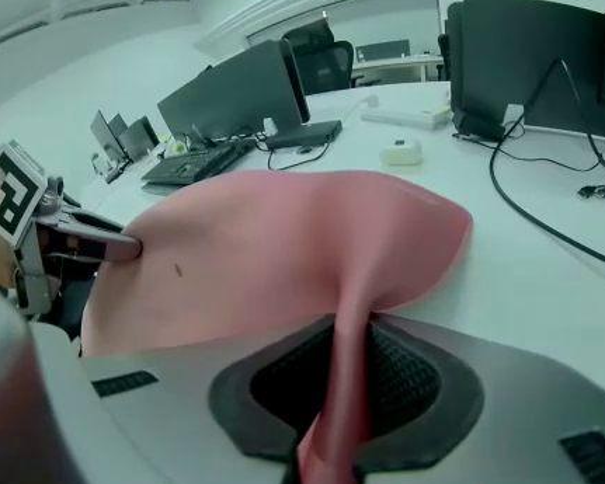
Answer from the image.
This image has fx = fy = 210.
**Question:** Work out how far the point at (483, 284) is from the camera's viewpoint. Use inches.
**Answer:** 5.5 in

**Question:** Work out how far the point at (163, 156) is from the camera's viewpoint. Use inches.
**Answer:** 38.3 in

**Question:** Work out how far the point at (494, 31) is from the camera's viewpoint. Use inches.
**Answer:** 5.7 in

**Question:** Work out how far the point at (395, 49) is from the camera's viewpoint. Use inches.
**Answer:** 76.6 in

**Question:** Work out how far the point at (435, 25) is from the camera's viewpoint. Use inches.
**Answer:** 60.7 in

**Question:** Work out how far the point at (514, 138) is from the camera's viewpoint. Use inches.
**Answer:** 9.1 in

